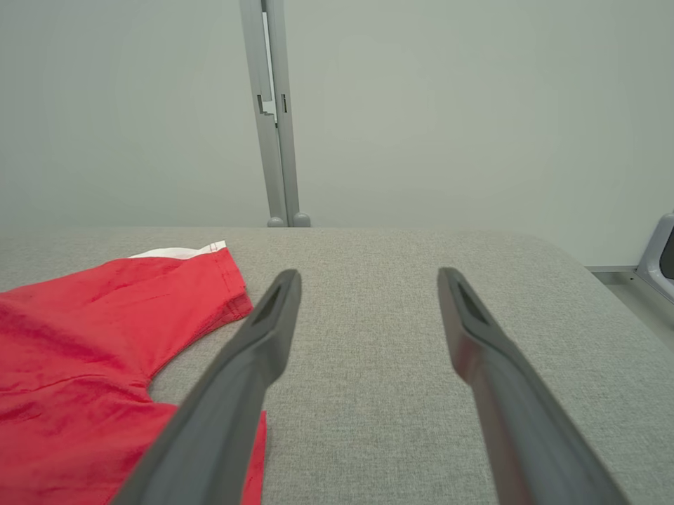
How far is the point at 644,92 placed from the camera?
654 mm

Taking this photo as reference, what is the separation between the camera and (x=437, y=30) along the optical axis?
61.2 centimetres

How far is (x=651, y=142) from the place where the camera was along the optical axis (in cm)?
70.7

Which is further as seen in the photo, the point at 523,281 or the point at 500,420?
the point at 523,281

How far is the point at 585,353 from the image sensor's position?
0.273 meters

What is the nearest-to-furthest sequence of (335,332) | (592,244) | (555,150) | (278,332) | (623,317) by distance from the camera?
1. (278,332)
2. (335,332)
3. (623,317)
4. (555,150)
5. (592,244)

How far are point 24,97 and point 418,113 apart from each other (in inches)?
30.79

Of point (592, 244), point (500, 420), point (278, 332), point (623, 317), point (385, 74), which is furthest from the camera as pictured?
point (592, 244)

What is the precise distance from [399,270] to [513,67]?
1.758 ft

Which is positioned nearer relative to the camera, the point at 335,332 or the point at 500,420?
the point at 500,420

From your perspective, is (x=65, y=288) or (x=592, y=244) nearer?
(x=65, y=288)

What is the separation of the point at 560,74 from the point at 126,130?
0.874 m

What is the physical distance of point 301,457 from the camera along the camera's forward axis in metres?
0.207

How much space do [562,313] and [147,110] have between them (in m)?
0.777

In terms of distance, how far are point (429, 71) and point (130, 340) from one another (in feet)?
2.138

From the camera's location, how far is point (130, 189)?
0.777 m

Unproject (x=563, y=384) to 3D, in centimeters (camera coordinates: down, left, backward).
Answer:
(9.9, -16.8, -24.6)

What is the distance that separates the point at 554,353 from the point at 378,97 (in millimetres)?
569

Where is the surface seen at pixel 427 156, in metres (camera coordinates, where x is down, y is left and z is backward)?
(-0.208, -0.195, -0.733)

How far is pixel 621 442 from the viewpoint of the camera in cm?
20.5

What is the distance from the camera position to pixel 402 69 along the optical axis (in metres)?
0.648

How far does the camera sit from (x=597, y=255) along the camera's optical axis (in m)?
0.869

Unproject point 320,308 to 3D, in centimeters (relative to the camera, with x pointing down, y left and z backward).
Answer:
(5.2, 1.4, -31.8)
